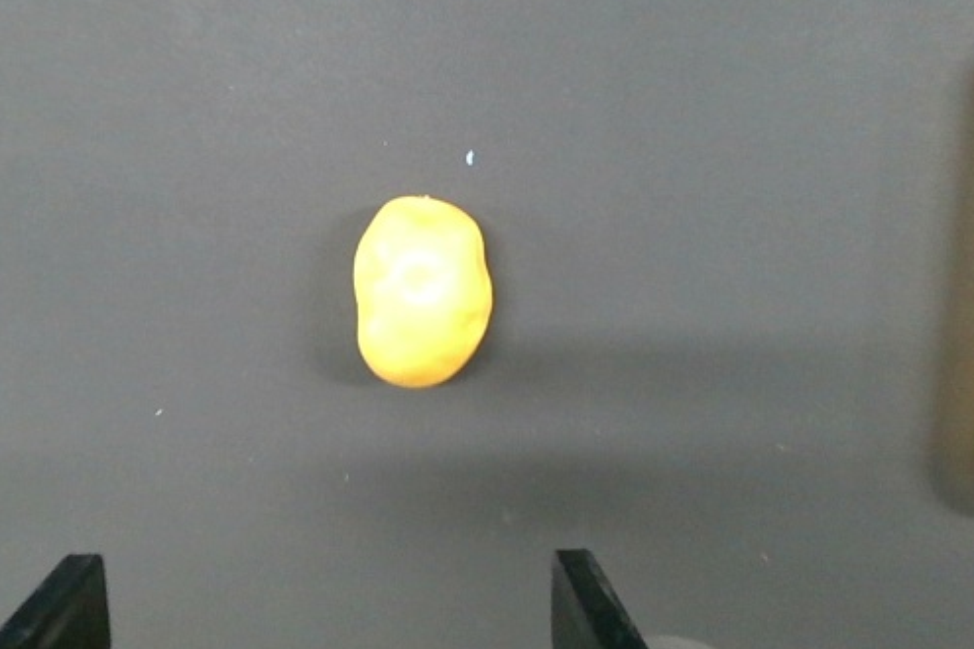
In reality, the lumpy yellow-tan potato at [420, 270] is 7 cm wide.
Measured along its longest side, the lumpy yellow-tan potato at [420, 270] is about 9 cm.
In camera coordinates, the lumpy yellow-tan potato at [420, 270] has a depth of 36 cm.
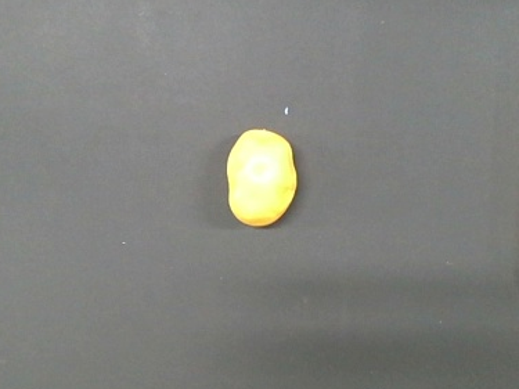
In camera coordinates, the lumpy yellow-tan potato has a depth of 51 cm.
